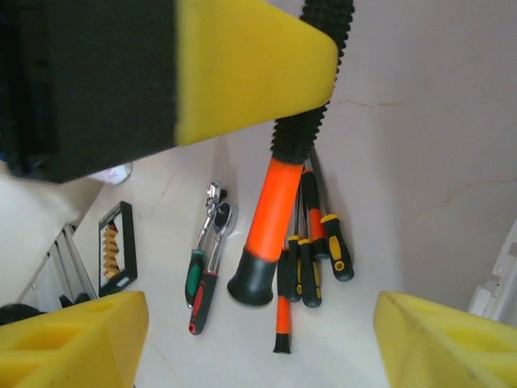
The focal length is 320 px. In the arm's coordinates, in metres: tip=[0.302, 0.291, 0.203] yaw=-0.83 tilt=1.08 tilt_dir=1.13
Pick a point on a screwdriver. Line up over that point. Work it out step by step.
Screwdriver: pixel (338, 250)
Spot straight below the gripper: (261, 307)
Error right in the image ≈ -0.040 m (as if seen from straight overhead; perspective puts the point's pixel right of the landing spot)
Error up in the image ≈ 0.072 m
Image right, in the arm's axes = (cos(yaw), sin(yaw)) = (cos(-0.83), sin(-0.83)) = (0.675, -0.738)
Image up, in the arm's axes = (-sin(yaw), cos(yaw)) = (0.738, 0.675)
Move = error right · image right + error up · image up = -0.040 · (0.675, -0.738) + 0.072 · (0.738, 0.675) = (0.026, 0.078) m
Goal = tip + move = (0.302, 0.291) + (0.026, 0.078) = (0.328, 0.369) m
Distance to move = √(0.026² + 0.078²) = 0.082 m
Lined up before moving (within 0.02 m)? 0.082 ≥ 0.02, so no
